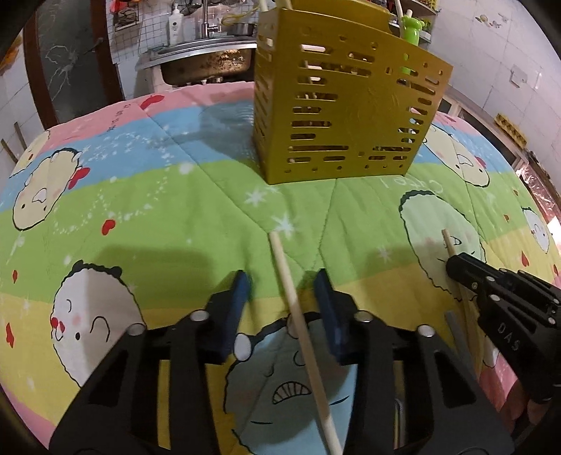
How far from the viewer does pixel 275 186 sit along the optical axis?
0.168 meters

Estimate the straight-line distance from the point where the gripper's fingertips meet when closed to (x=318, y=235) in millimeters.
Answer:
39

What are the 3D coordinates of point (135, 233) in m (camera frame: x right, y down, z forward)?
(-0.104, 0.008, 0.130)

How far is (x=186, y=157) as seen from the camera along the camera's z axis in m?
0.175

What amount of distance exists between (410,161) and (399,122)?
0.193 feet

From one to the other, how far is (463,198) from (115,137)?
424mm

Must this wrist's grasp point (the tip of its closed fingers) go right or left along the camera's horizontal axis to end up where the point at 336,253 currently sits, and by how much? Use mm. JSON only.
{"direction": "right", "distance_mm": 36}

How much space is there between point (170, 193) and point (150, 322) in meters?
0.097

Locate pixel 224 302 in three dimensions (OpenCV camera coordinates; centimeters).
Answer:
(-2.5, 3.5, 8.8)

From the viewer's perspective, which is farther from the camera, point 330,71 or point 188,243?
point 188,243

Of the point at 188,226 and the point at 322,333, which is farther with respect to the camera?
the point at 188,226

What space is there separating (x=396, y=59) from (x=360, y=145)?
0.077m

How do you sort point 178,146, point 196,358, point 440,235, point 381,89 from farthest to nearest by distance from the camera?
1. point 178,146
2. point 440,235
3. point 381,89
4. point 196,358

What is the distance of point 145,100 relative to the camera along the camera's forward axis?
0.816 ft

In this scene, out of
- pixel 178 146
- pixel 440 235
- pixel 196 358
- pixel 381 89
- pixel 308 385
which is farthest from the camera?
pixel 178 146

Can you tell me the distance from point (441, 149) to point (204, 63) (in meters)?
0.941

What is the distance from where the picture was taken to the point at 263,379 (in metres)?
0.091

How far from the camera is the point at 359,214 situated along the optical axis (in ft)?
0.513

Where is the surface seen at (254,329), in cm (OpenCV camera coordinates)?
(-1.4, 5.8, 10.6)

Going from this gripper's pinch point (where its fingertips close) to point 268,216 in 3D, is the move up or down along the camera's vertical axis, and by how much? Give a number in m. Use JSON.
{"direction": "up", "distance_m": 0.039}

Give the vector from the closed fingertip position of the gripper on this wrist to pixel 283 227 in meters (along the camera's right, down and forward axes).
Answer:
(0.002, -0.032, 0.014)

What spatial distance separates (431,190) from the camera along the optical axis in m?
0.185

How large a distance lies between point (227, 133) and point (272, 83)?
0.103m

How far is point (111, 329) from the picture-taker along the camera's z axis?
91 millimetres

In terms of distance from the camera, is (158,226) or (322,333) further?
(158,226)

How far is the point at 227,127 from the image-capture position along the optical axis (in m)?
0.205

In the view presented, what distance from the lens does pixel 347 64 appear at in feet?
0.330
